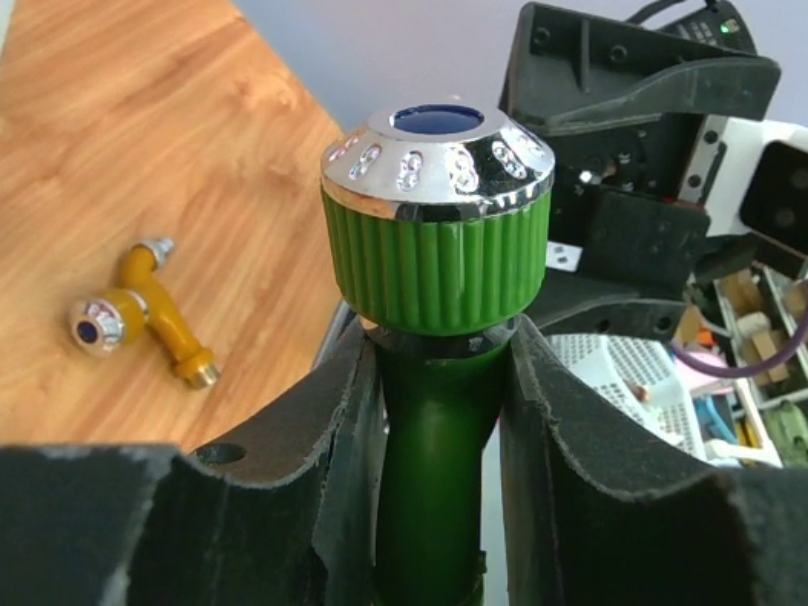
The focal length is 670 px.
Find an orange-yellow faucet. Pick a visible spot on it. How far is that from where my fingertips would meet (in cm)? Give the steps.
Where the fingertips would meet: pixel (444, 321), depth ≈ 14.9 cm
Orange-yellow faucet: pixel (111, 318), depth ≈ 40.1 cm
Forward = object depth − fingertip depth = 40.1 − 14.9 = 25.2 cm
Right of the fingertips ≈ -20.5 cm
Down from the fingertips ≈ 2.8 cm
Distance = √(forward² + right² + down²) = √(25.2² + (-20.5)² + 2.8²) = 32.6 cm
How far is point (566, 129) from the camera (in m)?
0.199
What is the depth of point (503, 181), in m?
0.097
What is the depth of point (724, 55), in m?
0.246
